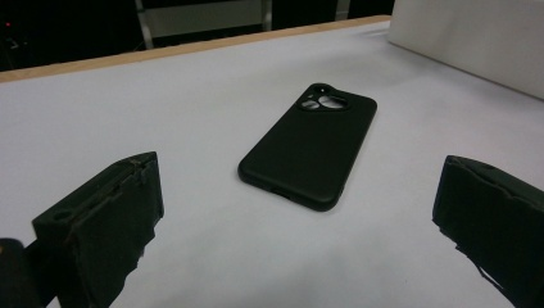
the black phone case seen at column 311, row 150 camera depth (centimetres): 22.1
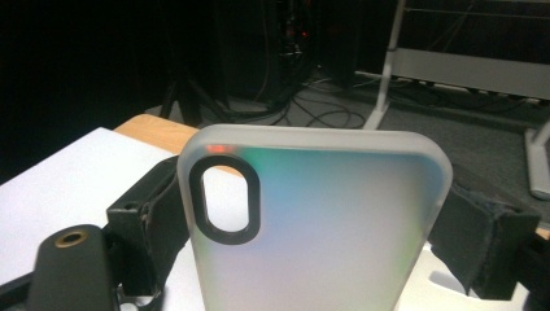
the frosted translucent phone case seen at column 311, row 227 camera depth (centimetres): 7.5
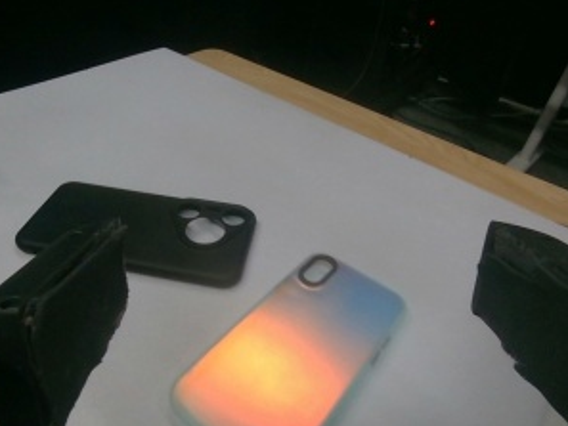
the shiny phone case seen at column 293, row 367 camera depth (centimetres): 23.5
